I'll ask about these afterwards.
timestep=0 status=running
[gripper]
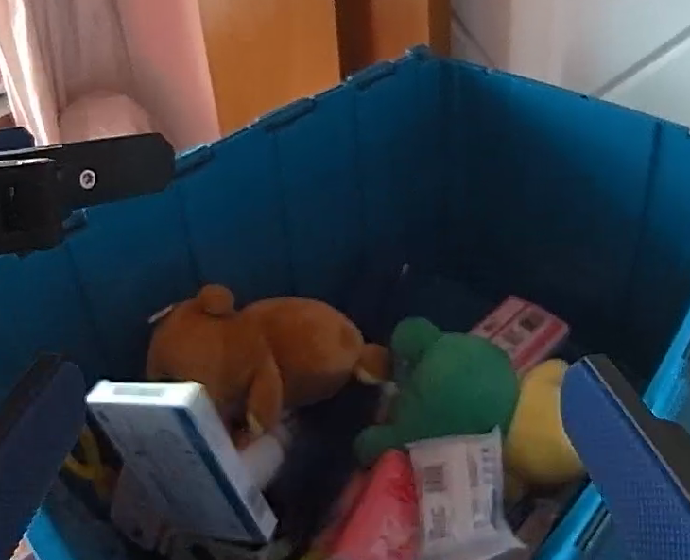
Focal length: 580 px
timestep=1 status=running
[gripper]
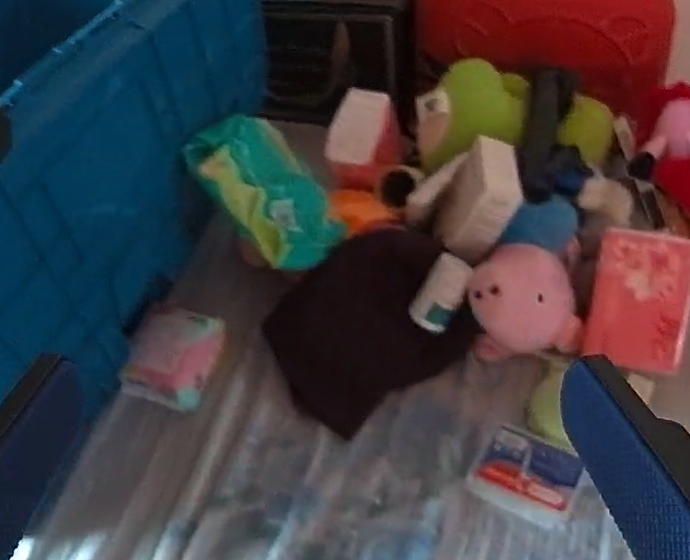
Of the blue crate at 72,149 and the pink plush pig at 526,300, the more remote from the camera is the pink plush pig.
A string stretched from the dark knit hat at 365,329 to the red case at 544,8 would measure 37.5 cm.
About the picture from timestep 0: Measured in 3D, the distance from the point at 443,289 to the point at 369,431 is 31.1 cm.
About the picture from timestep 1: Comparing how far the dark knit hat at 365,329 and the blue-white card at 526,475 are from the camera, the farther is the dark knit hat.
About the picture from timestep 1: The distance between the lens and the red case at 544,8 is 53.2 cm.
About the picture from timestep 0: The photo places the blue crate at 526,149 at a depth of 59.1 cm.
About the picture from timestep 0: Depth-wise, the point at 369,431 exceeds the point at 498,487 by 8.3 cm.
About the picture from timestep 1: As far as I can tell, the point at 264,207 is 47.0 cm from the camera.
